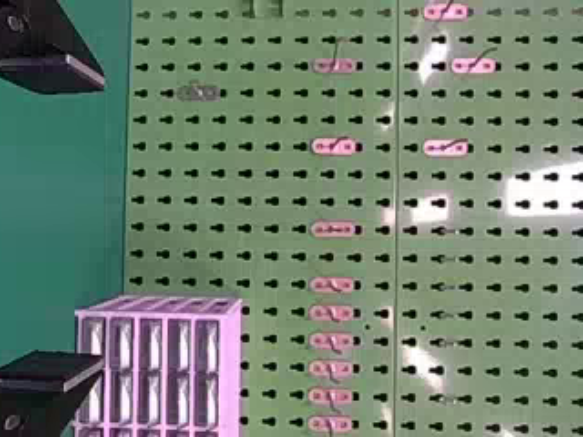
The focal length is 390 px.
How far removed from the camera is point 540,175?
0.705m

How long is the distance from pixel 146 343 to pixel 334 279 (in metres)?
0.330

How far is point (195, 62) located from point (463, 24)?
49.5 centimetres

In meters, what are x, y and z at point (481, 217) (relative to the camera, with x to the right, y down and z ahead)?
(0.340, -0.002, 0.706)

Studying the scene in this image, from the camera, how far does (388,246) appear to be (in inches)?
27.88

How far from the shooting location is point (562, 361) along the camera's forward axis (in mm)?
695

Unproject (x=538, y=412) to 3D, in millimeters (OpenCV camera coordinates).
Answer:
(436, 343, 693)

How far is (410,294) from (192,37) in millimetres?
618

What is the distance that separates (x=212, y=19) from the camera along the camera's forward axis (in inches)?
28.67

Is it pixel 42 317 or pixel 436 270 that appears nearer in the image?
pixel 42 317

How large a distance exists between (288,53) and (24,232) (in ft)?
1.705

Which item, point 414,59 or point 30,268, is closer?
point 30,268

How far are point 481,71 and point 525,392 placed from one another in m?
0.578

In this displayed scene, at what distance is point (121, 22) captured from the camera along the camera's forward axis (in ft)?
2.268

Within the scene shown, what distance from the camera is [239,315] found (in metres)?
0.688

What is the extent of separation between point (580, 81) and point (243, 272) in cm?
69.7

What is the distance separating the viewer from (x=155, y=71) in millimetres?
728

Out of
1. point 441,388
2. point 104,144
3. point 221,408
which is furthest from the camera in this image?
point 441,388

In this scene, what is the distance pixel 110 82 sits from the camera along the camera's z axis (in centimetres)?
65.4

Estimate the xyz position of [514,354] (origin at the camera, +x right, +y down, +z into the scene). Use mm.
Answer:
(396, 241, 697)

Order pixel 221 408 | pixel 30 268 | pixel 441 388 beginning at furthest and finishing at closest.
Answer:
pixel 441 388 > pixel 221 408 > pixel 30 268

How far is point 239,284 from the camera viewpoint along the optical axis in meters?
0.722

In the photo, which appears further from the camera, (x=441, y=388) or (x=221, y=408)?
(x=441, y=388)
